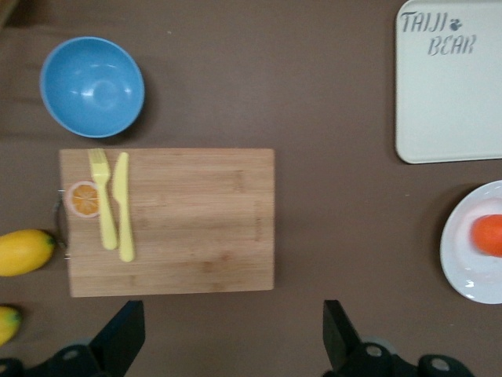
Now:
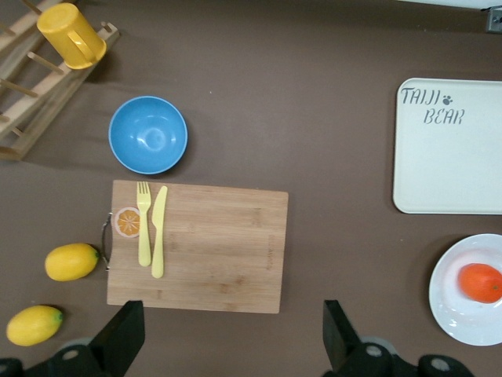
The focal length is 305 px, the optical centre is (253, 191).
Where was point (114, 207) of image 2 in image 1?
[65, 183]
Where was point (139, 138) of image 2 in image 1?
[84, 94]
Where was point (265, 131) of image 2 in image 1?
[240, 77]
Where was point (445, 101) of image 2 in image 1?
[452, 26]
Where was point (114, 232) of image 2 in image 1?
[69, 213]
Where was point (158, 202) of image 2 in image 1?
[119, 172]
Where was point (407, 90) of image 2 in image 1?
[408, 15]
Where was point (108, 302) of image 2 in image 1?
[73, 295]
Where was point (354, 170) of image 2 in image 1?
[349, 117]
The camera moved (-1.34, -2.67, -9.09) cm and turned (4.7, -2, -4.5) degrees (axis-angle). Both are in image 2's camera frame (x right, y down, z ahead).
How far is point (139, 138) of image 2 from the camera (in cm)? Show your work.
Match in image 1: (84, 94)
Lens distortion: small
Without the rotation = (84, 94) rotated by (-4.7, 2, 4.5) degrees = (108, 110)
Parallax in x = 108 - 139 = -31 px
Pixels from centre = 108 - 253 = -145 px
Depth = (focal length * move right - pixels from centre * move ahead) / parallax = (305 * (-1.34) - (-145) * (-9.09)) / (-31) = (-408.7 - 1318.05) / (-31) = -1726.75 / (-31) = 55.7 cm
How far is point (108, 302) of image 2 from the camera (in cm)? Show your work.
Match in image 1: (73, 295)
Lens distortion: small
Without the rotation = (73, 295) rotated by (-4.7, 2, 4.5) degrees = (73, 307)
Parallax in x = 73 - 108 = -35 px
Pixels from centre = 73 - 253 = -180 px
Depth = (focal length * move right - pixels from centre * move ahead) / parallax = (305 * (-1.34) - (-180) * (-9.09)) / (-35) = (-408.7 - 1636.2) / (-35) = -2044.9 / (-35) = 58.4 cm
